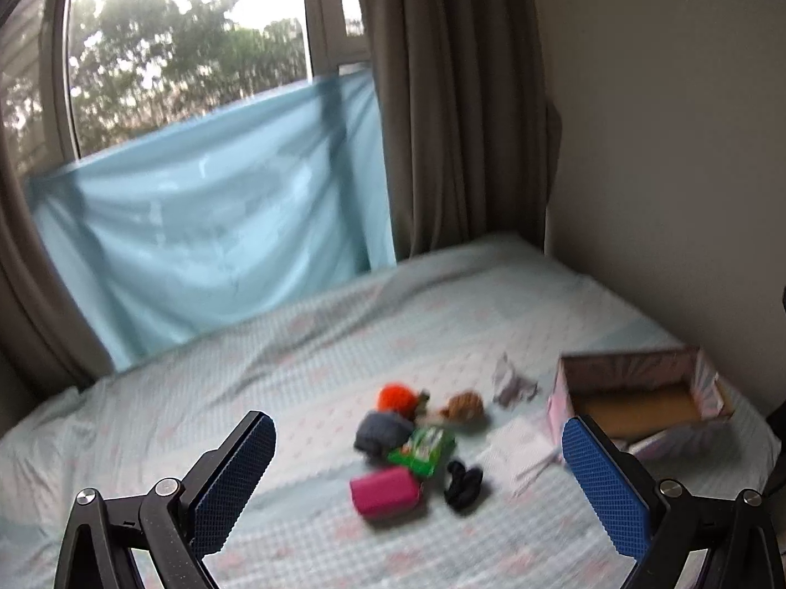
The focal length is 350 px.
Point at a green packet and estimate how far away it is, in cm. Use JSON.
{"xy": [427, 445], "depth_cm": 53.7}
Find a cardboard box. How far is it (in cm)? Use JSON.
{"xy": [662, 403], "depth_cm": 55.1}
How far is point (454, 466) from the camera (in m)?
0.526
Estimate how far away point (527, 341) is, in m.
0.754
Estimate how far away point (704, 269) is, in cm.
65.0
